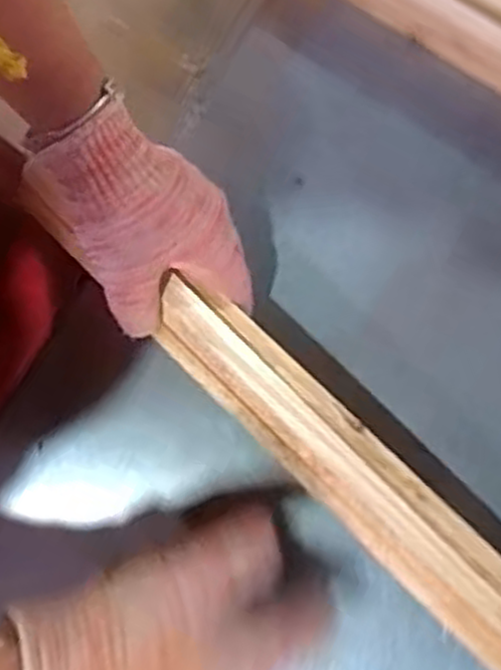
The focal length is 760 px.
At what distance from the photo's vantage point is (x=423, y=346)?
1.784ft

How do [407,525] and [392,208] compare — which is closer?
[407,525]

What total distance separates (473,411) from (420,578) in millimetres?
129

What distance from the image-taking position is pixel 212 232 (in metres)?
0.447

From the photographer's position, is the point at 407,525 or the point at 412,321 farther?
the point at 412,321

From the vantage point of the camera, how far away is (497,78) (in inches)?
21.06

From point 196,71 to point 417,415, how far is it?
97.7 centimetres

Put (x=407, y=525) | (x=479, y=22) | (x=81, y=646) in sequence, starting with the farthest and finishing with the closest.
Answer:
(x=479, y=22) → (x=407, y=525) → (x=81, y=646)

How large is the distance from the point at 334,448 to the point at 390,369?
10.5 centimetres

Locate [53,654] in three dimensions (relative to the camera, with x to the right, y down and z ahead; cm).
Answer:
(-9.0, 14.6, 37.1)

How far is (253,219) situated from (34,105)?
0.601 ft

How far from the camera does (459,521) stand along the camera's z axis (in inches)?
18.39

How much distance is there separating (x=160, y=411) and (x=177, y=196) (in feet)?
0.712

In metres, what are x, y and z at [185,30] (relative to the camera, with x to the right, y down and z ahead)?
(-0.113, -0.529, 1.301)

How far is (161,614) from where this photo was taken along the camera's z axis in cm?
38.2

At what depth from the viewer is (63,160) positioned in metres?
0.412

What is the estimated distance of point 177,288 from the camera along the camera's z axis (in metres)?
0.464

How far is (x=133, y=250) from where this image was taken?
1.392ft

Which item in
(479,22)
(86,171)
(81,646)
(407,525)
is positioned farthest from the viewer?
(479,22)

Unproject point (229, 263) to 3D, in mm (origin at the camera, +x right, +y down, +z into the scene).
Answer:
(-12, -43, 458)

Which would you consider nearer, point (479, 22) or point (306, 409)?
point (306, 409)

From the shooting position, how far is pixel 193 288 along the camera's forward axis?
1.534ft

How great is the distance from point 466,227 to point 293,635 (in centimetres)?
29.7
